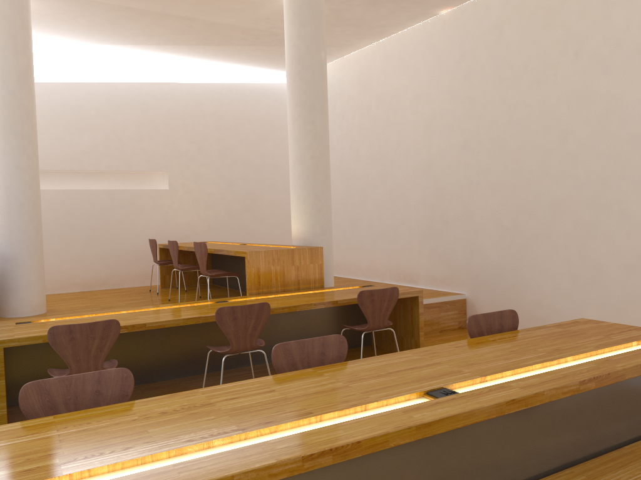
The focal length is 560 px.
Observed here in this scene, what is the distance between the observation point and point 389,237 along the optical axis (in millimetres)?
7210

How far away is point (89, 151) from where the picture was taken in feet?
24.8

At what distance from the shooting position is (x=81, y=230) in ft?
24.6

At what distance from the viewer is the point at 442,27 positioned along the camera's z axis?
6184mm

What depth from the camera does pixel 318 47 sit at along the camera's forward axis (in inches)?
220

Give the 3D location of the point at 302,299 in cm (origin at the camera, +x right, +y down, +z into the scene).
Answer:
(-15, 48, 442)

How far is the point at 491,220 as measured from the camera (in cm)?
570

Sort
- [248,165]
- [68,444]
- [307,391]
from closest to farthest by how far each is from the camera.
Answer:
[68,444] < [307,391] < [248,165]

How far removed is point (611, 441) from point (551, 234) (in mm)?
3154

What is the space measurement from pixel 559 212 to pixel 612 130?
32.5 inches

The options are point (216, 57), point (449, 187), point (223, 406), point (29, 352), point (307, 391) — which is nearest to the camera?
point (223, 406)

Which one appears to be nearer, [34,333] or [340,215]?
[34,333]

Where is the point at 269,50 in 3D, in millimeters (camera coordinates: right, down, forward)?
(-694, -2583, 7548)

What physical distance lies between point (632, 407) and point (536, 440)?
0.58m

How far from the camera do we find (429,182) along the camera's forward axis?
6487 millimetres

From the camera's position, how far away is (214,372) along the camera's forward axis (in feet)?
15.1

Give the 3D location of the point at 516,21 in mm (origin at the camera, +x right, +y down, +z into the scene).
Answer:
(1873, -2088, 5299)

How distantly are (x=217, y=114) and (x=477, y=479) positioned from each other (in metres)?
7.43

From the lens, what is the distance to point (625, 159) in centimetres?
445

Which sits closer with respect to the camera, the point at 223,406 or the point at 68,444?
the point at 68,444

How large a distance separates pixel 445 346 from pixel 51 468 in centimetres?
179

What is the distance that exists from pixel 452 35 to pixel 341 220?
3125mm

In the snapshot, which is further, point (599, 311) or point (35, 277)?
point (35, 277)
